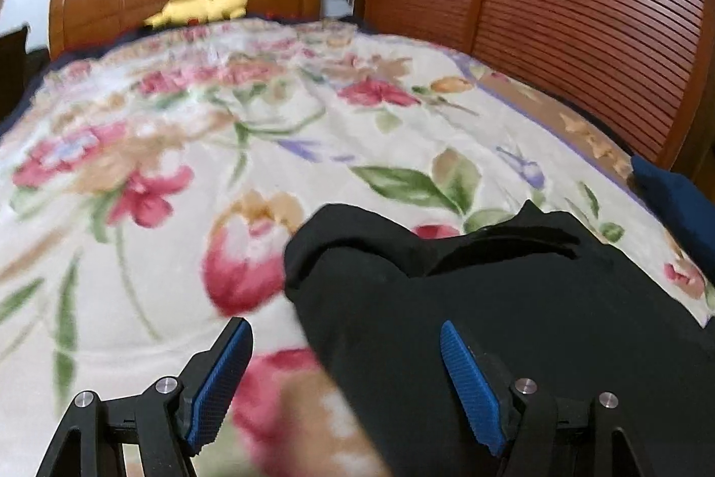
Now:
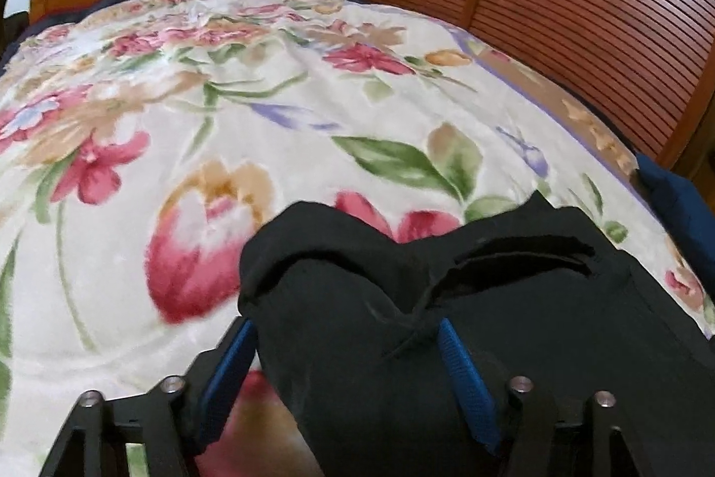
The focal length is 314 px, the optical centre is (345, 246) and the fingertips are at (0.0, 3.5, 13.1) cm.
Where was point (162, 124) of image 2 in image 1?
[202, 160]
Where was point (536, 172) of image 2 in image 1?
[532, 185]
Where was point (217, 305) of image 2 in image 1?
[263, 302]
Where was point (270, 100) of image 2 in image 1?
[294, 136]
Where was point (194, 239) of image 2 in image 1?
[242, 253]
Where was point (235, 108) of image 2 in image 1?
[265, 145]
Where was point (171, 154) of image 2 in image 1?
[214, 186]
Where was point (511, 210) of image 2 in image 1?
[505, 220]
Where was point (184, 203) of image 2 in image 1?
[230, 225]
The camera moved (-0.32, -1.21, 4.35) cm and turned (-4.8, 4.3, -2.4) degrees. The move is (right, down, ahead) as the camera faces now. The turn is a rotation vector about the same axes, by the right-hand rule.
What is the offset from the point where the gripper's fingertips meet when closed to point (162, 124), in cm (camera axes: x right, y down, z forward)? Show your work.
In image 1: (202, 160)
Lens distortion: too large to triangulate
Depth by eye ~ 22.0 cm
Right of the camera ~ -15.6 cm
Down from the camera ~ -10.4 cm
From the fingertips = (right, down, depth) - fingertips = (-15.6, -10.4, 22.0) - (0.0, 3.5, 13.1) = (-15.6, -13.9, 8.9) cm
Between the fingers? no
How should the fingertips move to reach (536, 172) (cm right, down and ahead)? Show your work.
In image 1: (532, 185)
Lens distortion: noticeable, but triangulation still works here
With the camera's turn undone = (532, 185) rotated by (4.8, -4.3, 2.4) degrees = (507, 168)
Shift in x = 507 - 536 = -29 px
Pixels from centre = 507 - 345 = 162 px
Depth = (focal length * move right - pixels from centre * move ahead) / shift = (314 * (-0.32) - 162 * 4.35) / (-29) = (-100.48 - 704.7) / (-29) = -805.18 / (-29) = 27.8 cm
Right of the camera ~ 20.0 cm
Down from the camera ~ -7.8 cm
From the fingertips = (right, down, depth) - fingertips = (20.0, -7.8, 27.8) - (0.0, 3.5, 13.1) = (20.0, -11.3, 14.7) cm
Between the fingers? no
